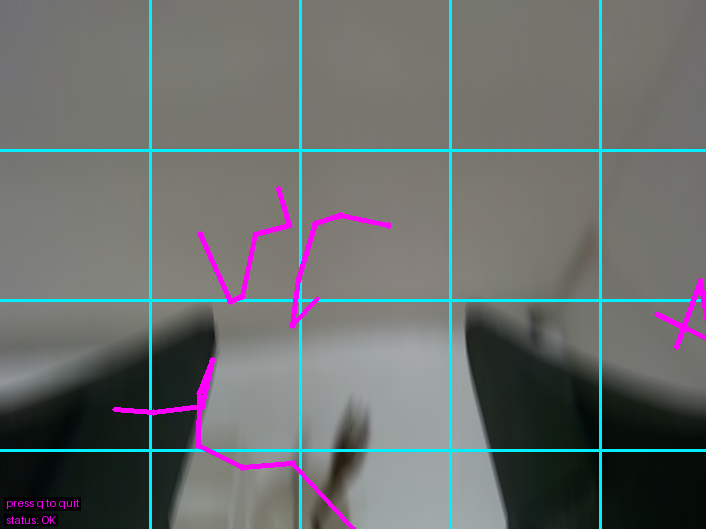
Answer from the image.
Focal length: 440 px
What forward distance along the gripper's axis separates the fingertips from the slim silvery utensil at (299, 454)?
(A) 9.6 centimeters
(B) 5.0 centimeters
B
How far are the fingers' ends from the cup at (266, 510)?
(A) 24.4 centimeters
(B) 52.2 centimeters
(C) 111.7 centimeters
A
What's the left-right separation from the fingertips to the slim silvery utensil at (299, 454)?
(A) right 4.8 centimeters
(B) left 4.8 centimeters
B
